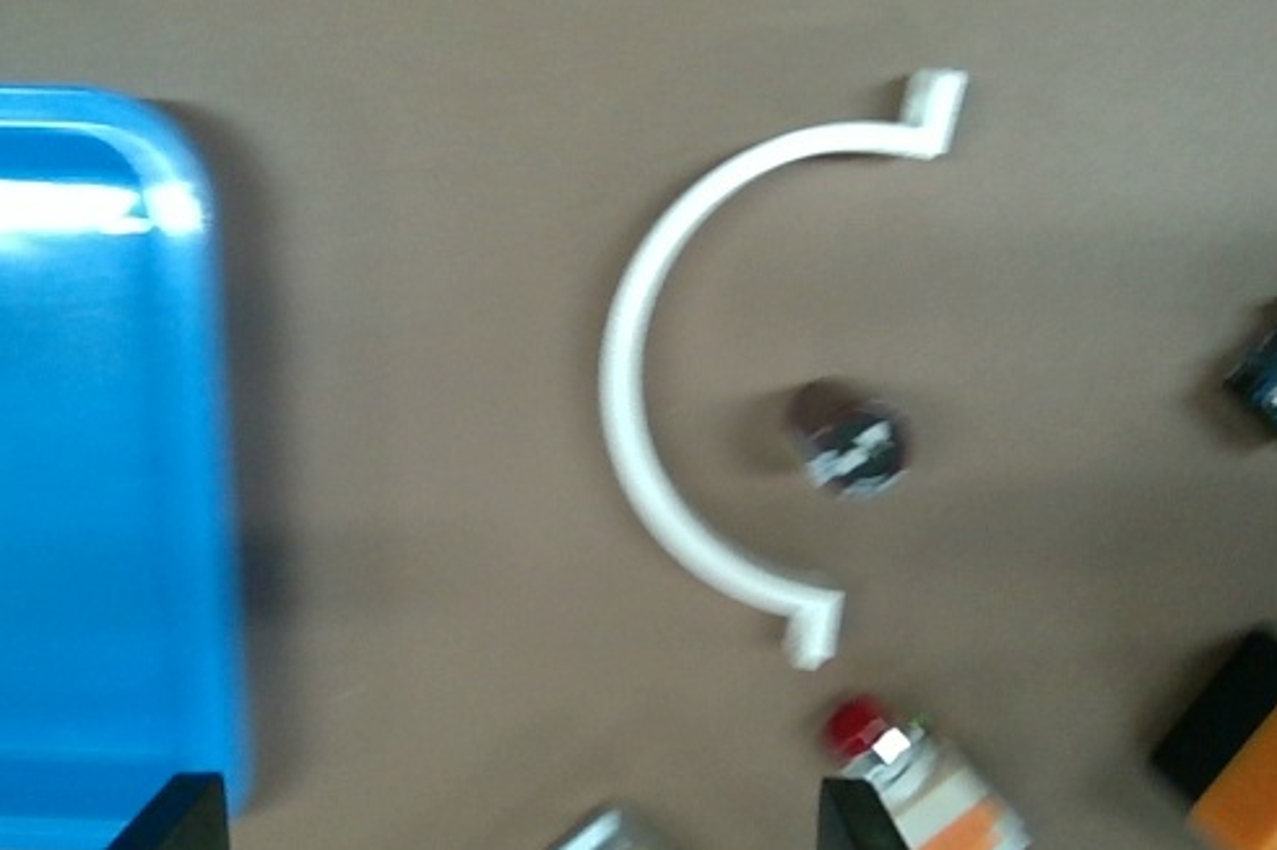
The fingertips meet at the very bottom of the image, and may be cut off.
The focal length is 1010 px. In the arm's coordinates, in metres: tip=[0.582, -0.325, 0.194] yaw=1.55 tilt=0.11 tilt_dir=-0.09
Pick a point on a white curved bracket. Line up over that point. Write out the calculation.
White curved bracket: pixel (812, 609)
Where the gripper would land: (560, 518)
Gap right in the picture ≈ 0.087 m
Gap up in the picture ≈ -0.028 m
Picture right, in the arm's axes = (cos(yaw), sin(yaw)) = (cos(1.55), sin(1.55)) = (0.021, 1.000)
Picture up, in the arm's axes = (-sin(yaw), cos(yaw)) = (-1.000, 0.021)
Move = gap right × picture right + gap up × picture up = 0.087 × (0.021, 1.000) + (-0.028) × (-1.000, 0.021) = (0.030, 0.086) m
New position = tip + move = (0.582, -0.325) + (0.030, 0.086) = (0.612, -0.239) m
Length of the move = √(0.030² + 0.086²) = 0.091 m
Lined up before the move (within 0.02 m)? 0.091 ≥ 0.02, so no
